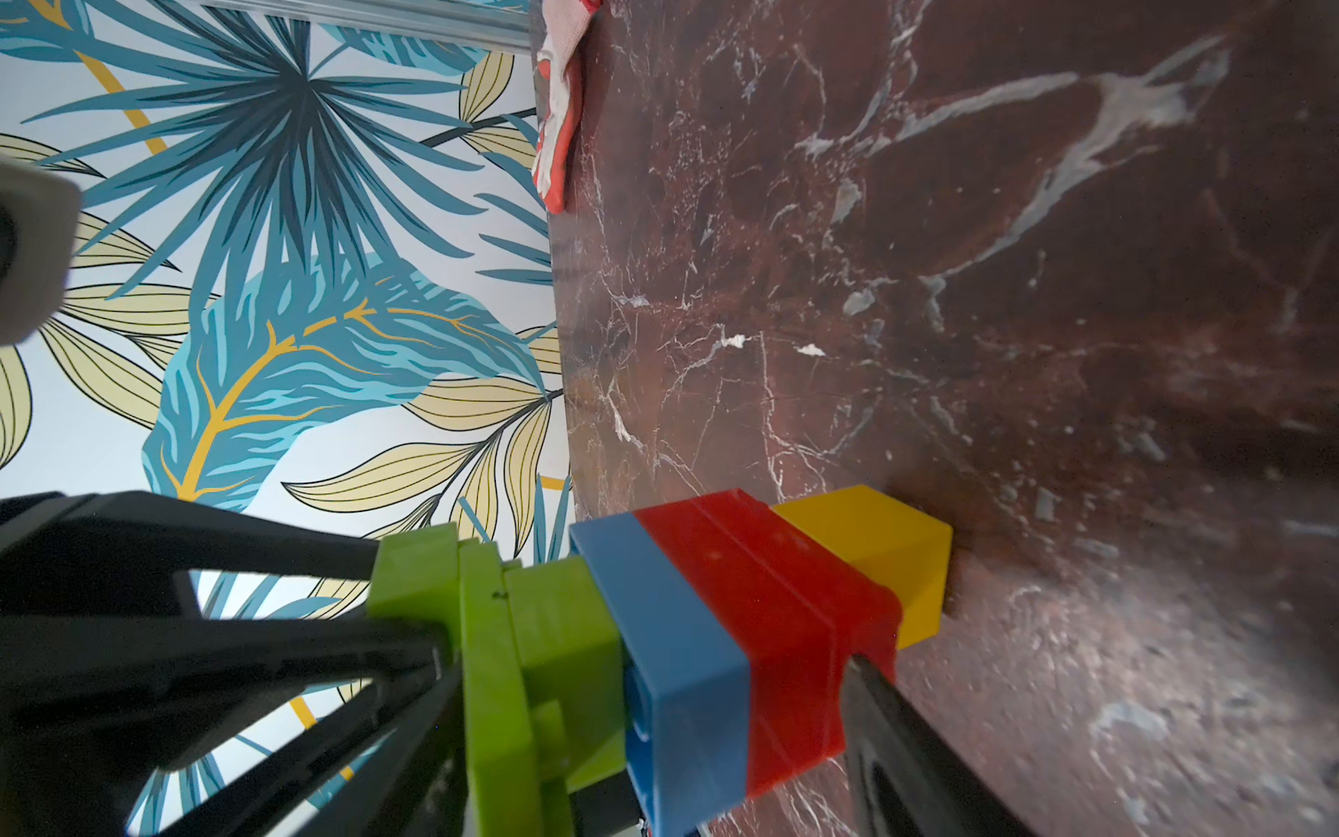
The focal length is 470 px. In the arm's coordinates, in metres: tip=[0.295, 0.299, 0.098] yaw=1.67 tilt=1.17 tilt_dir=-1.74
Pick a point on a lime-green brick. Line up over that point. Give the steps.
Lime-green brick: at (569, 646)
Spot straight below the gripper: (968, 577)
Gap right in the image ≈ -0.005 m
Gap up in the image ≈ 0.009 m (measured parallel to the ground, though from here the point appears below the landing spot)
Image right, in the arm's axes = (cos(yaw), sin(yaw)) = (cos(1.67), sin(1.67)) = (-0.099, 0.995)
Image up, in the arm's axes = (-sin(yaw), cos(yaw)) = (-0.995, -0.099)
Move = gap right * image right + gap up * image up = -0.005 * (-0.099, 0.995) + 0.009 * (-0.995, -0.099) = (-0.008, -0.006) m
New position = tip + move = (0.295, 0.299) + (-0.008, -0.006) = (0.287, 0.293) m
Length of the move = sqrt((-0.008)^2 + (-0.006)^2) = 0.010 m
Lined up before moving (within 0.02 m)? 0.010 < 0.02, so yes
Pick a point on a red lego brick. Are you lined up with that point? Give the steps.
Red lego brick: at (778, 629)
Spot straight below the gripper: (968, 577)
Gap right in the image ≈ 0.008 m (measured parallel to the ground, though from here the point appears left of the landing spot)
Gap up in the image ≈ 0.010 m (measured parallel to the ground, though from here the point appears below the landing spot)
Image right, in the arm's axes = (cos(yaw), sin(yaw)) = (cos(1.67), sin(1.67)) = (-0.099, 0.995)
Image up, in the arm's axes = (-sin(yaw), cos(yaw)) = (-0.995, -0.099)
Move = gap right * image right + gap up * image up = 0.008 * (-0.099, 0.995) + 0.010 * (-0.995, -0.099) = (-0.011, 0.007) m
New position = tip + move = (0.295, 0.299) + (-0.011, 0.007) = (0.284, 0.306) m
Length of the move = sqrt((-0.011)^2 + 0.007^2) = 0.013 m
Lined up (within 0.02 m)? 0.013 < 0.02, so yes
